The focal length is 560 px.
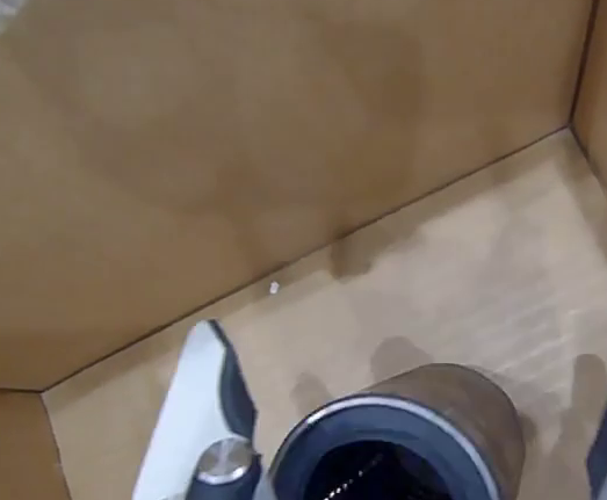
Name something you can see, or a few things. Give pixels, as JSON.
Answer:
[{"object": "dark cylinder", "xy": [491, 418]}]

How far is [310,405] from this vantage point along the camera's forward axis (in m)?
0.187

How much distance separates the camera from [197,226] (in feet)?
0.512

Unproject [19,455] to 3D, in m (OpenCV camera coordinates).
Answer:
(-0.093, 0.068, 0.201)

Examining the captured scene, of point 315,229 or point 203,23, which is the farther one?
point 315,229

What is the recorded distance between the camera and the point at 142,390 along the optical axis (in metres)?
0.210

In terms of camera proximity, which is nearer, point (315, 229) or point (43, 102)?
point (43, 102)

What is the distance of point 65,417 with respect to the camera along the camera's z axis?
217 millimetres

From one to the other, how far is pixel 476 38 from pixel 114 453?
0.586 ft

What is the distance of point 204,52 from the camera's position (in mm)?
104

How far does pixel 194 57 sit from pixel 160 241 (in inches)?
2.46

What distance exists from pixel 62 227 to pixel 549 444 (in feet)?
0.464

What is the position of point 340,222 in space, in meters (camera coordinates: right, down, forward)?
(0.011, -0.009, 0.185)

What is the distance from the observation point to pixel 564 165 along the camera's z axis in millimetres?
177

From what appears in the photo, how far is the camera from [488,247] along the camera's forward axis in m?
0.179

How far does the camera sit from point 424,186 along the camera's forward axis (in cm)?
18.3

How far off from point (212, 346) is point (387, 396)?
0.032m

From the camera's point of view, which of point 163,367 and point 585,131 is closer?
point 585,131
